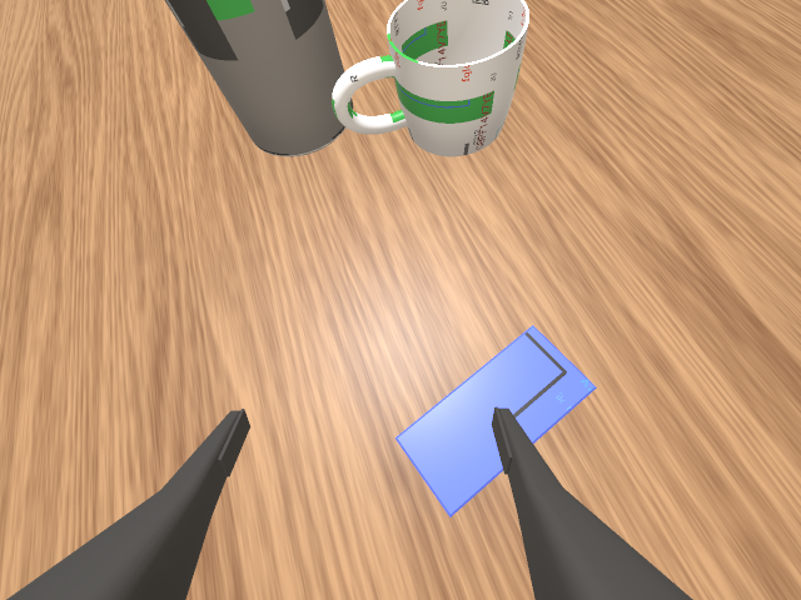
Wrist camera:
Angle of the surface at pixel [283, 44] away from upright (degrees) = 0
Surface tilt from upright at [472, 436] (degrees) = 90
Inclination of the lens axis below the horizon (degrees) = 65
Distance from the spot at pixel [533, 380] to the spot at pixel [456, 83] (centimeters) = 14.1
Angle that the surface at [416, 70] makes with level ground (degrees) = 90
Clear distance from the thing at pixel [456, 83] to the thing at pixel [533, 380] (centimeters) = 11.6
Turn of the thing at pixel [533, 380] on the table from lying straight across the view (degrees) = 37
